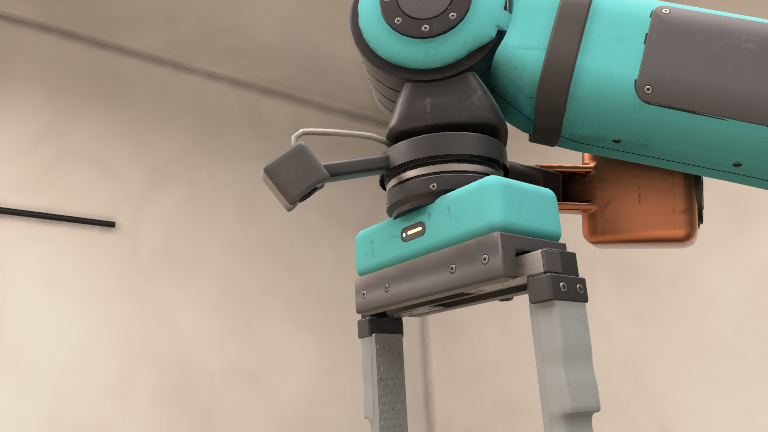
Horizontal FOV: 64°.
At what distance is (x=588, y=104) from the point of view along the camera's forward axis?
30.2 cm

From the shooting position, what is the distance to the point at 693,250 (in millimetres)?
2041

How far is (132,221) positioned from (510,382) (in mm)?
1665

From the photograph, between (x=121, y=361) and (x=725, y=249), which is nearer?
(x=725, y=249)

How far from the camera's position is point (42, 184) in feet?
7.21

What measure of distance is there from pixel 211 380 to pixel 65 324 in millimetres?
566

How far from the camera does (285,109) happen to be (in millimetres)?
2930

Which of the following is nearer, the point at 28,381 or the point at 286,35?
the point at 28,381

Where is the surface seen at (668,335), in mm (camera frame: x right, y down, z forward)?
(961, 404, 2068)

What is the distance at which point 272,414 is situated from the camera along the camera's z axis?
8.147 feet

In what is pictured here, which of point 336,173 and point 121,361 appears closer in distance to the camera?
point 336,173

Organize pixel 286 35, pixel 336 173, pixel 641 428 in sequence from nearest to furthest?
1. pixel 336 173
2. pixel 641 428
3. pixel 286 35

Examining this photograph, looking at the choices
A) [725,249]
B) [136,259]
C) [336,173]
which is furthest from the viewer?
[136,259]

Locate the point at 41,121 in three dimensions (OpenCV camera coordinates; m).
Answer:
(-1.261, -0.348, 2.253)

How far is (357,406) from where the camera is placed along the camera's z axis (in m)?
2.73

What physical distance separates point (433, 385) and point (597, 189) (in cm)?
272.6

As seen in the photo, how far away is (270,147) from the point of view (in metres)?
2.82

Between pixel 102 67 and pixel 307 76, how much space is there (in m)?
0.85

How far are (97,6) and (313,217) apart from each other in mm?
1225

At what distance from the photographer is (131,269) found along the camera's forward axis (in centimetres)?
230.4

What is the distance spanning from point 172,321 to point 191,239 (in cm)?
33.8

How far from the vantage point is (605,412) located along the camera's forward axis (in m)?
2.21

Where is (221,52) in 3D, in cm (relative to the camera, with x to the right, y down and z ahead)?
(-68.2, -68.6, 256.8)
